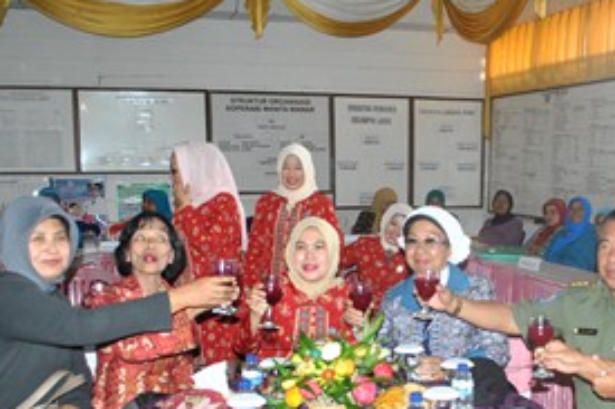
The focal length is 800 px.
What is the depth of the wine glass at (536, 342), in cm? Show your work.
Opposite edges: (538, 315), (547, 381)
Real size ≈ 21.8 cm
Size in pixels = √((547 − 538)² + (381 − 315)²) = 67 px
Depth = focal length × real size ÷ size in pixels = 800 × 21.8 ÷ 67 = 260.3 cm
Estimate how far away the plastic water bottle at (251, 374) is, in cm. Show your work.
Opposite edges: (252, 353), (251, 390)
Real size ≈ 11.4 cm
Size in pixels = √((252 − 251)² + (390 − 353)²) = 37 px
Depth = focal length × real size ÷ size in pixels = 800 × 11.4 ÷ 37 = 246.5 cm
